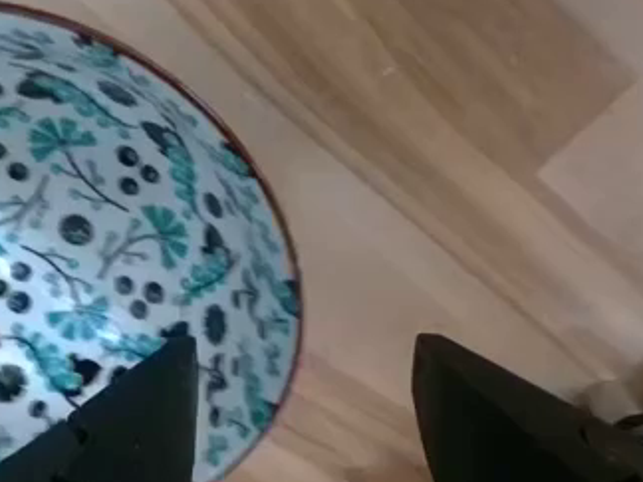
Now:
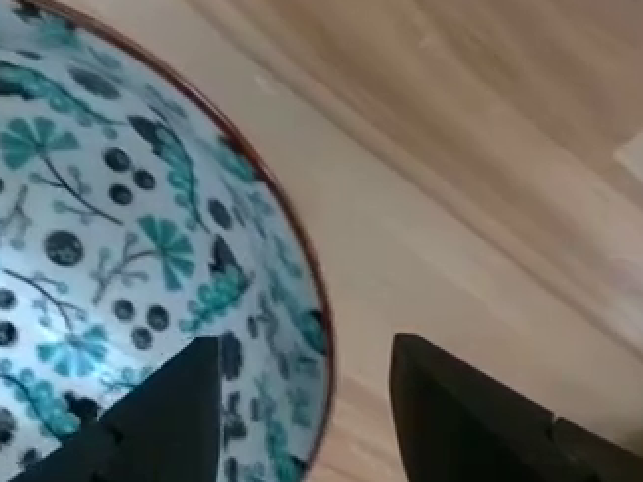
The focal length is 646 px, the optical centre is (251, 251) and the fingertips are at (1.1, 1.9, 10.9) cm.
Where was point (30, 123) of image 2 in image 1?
[56, 123]
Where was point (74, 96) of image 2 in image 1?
[98, 102]
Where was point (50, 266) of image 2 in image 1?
[63, 245]
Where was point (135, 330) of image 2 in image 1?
[134, 302]
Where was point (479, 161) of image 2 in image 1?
[428, 173]
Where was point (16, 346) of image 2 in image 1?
[29, 312]
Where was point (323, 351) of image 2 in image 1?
[294, 313]
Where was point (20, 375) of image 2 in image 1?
[31, 338]
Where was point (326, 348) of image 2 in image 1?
[297, 311]
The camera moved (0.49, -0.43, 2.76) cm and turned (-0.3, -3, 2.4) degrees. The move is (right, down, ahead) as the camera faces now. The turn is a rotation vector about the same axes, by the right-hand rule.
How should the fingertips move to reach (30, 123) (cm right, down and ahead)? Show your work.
Same point in image 1: (56, 123)
Lens distortion: small
With the camera's turn undone = (56, 123) rotated by (0.3, 3, -2.4) degrees = (87, 129)
Parallax in x = 87 - 30 = 57 px
Pixels from centre = 87 - 251 = -164 px
Depth = (focal length * move right - pixels from centre * move ahead) / parallax = (646 * 0.49 - (-164) * 2.76) / 57 = (316.54 - (-452.64)) / 57 = 769.18 / 57 = 13.5 cm
Right of the camera = (x - centre x) * depth / focal length = (30 - 251) * 13.5 / 646 = -4.6 cm
Down from the camera = (y - centre y) * depth / focal length = (123 - 251) * 13.5 / 646 = -2.7 cm
Offset = (right, down, depth) - fingertips = (-4.6, -2.7, 13.5) - (1.1, 1.9, 10.9) = (-5.7, -4.6, 2.6) cm
If I closed now, would that point be between the fingertips? no
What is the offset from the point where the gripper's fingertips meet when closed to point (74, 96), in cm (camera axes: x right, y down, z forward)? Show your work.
Same point in image 1: (98, 102)
Lens distortion: small
With the camera's turn undone = (98, 102) rotated by (0.3, 3, -2.4) degrees = (127, 106)
Parallax in x = 127 - 74 = 53 px
Pixels from centre = 127 - 251 = -124 px
Depth = (focal length * move right - pixels from centre * move ahead) / parallax = (646 * 0.49 - (-124) * 2.76) / 53 = (316.54 - (-342.24)) / 53 = 658.78 / 53 = 12.4 cm
Right of the camera = (x - centre x) * depth / focal length = (74 - 251) * 12.4 / 646 = -3.4 cm
Down from the camera = (y - centre y) * depth / focal length = (96 - 251) * 12.4 / 646 = -3.0 cm
Offset = (right, down, depth) - fingertips = (-3.4, -3.0, 12.4) - (1.1, 1.9, 10.9) = (-4.5, -4.9, 1.5) cm
If I closed now, would that point be between the fingertips? no
